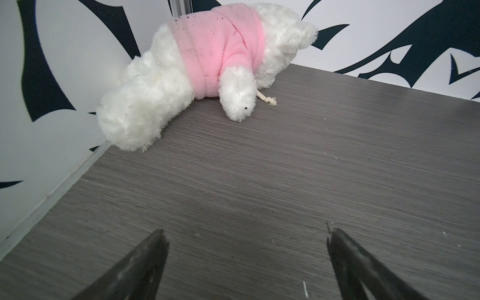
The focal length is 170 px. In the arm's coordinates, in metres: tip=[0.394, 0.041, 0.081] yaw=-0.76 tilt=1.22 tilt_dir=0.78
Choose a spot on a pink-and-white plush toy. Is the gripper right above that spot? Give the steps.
Pink-and-white plush toy: pixel (207, 65)
Going straight down, the gripper lands at: (238, 263)
Gap right in the picture ≈ -0.047 m
Gap up in the picture ≈ 0.187 m
Picture right, in the arm's axes = (cos(yaw), sin(yaw)) = (cos(-0.76), sin(-0.76)) = (0.725, -0.689)
Picture up, in the arm's axes = (-sin(yaw), cos(yaw)) = (0.689, 0.725)
Move = gap right · picture right + gap up · picture up = -0.047 · (0.725, -0.689) + 0.187 · (0.689, 0.725) = (0.095, 0.168) m
Goal = tip + move = (0.394, 0.041) + (0.095, 0.168) = (0.489, 0.209) m
Distance to move = √(0.095² + 0.168²) = 0.193 m
Lined up (within 0.02 m)? 0.193 ≥ 0.02, so no
